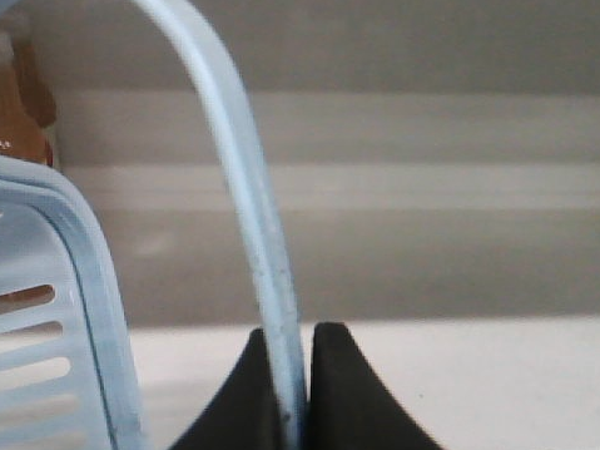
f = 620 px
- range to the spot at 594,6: 57.7 centimetres
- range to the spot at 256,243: 10.1 centimetres
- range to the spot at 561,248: 61.5 centimetres
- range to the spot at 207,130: 57.6 centimetres
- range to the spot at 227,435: 7.8 centimetres
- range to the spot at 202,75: 9.6 centimetres
